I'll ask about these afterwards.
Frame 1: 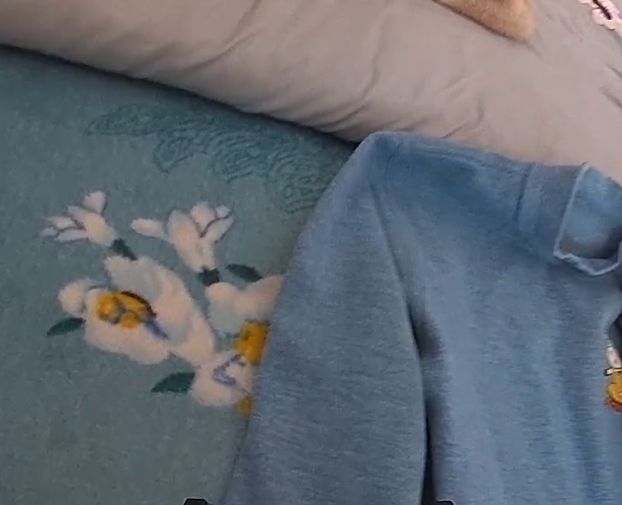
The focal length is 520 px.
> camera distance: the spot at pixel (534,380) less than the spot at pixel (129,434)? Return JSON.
{"estimate": false}
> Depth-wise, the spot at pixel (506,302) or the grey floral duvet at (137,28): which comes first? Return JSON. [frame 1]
{"estimate": "grey floral duvet at (137,28)"}
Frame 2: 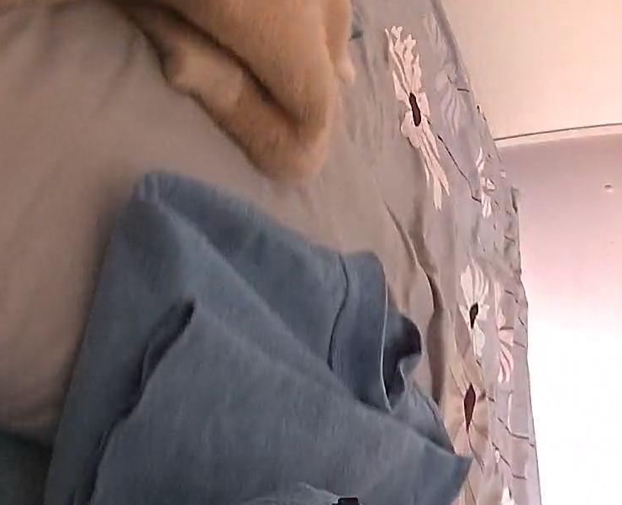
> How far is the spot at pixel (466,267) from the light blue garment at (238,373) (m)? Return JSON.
{"estimate_m": 0.578}
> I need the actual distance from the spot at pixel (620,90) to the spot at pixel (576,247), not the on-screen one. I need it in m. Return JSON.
{"estimate_m": 1.037}
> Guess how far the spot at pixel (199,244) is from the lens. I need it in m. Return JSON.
{"estimate_m": 0.172}
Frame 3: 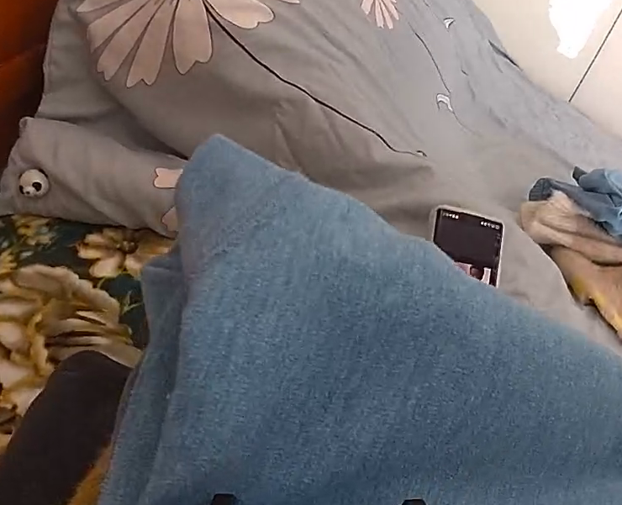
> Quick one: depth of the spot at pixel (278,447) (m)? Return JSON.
{"estimate_m": 0.105}
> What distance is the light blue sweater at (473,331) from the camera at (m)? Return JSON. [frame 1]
{"estimate_m": 0.264}
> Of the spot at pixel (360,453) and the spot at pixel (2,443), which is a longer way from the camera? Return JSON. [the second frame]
{"estimate": "spot at pixel (360,453)"}
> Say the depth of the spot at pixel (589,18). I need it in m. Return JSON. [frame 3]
{"estimate_m": 1.405}
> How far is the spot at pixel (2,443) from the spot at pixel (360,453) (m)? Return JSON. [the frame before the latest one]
{"estimate_m": 0.165}
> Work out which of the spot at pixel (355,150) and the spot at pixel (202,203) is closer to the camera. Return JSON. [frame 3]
{"estimate": "spot at pixel (202,203)"}
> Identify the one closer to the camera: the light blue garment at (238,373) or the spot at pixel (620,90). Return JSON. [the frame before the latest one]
{"estimate": "light blue garment at (238,373)"}
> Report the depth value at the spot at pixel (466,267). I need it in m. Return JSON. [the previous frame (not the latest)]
{"estimate_m": 0.699}
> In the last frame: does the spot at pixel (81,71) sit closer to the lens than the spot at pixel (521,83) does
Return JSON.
{"estimate": true}
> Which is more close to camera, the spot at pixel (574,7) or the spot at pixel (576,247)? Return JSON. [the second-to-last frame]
{"estimate": "spot at pixel (574,7)"}
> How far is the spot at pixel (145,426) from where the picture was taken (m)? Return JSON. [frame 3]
{"estimate_m": 0.111}
